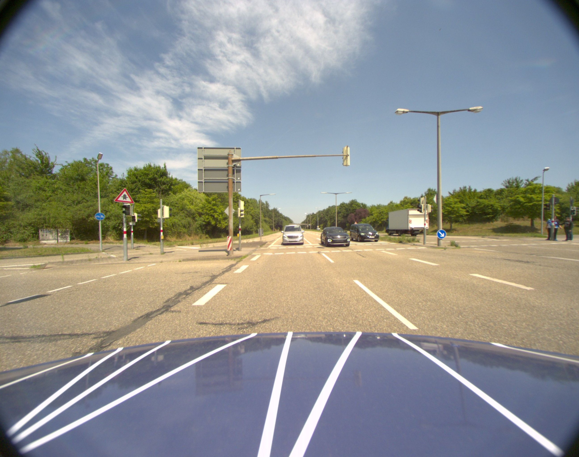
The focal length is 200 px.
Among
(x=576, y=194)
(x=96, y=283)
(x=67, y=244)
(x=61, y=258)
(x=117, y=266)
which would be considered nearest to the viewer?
(x=96, y=283)

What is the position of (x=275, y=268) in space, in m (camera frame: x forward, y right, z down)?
(8.47, -0.63, 1.56)

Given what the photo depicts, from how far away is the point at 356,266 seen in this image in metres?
8.48

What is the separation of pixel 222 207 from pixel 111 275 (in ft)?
90.9

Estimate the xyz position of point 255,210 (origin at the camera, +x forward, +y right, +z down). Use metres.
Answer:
(52.56, -9.15, -5.15)

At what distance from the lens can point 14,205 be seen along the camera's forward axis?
19998 millimetres

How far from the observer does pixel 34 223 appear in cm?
2009

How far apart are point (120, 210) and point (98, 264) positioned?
56.7ft

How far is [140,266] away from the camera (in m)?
9.71

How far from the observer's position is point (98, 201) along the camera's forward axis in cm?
2592

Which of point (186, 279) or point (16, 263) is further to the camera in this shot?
point (16, 263)

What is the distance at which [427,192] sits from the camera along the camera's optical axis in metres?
51.3

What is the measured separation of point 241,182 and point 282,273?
7160mm

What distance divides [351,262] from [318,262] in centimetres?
154

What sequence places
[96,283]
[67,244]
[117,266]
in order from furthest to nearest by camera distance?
[67,244] → [117,266] → [96,283]

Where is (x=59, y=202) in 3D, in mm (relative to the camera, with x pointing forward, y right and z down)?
(23344, -26576, -3268)

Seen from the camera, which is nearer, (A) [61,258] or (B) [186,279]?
(B) [186,279]

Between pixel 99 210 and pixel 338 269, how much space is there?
26683mm

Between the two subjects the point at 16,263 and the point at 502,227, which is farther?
the point at 502,227

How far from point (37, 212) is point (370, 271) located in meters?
30.5

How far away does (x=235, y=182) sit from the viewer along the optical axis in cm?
1226

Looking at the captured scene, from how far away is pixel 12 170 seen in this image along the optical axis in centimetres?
2591

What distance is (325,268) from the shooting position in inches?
320
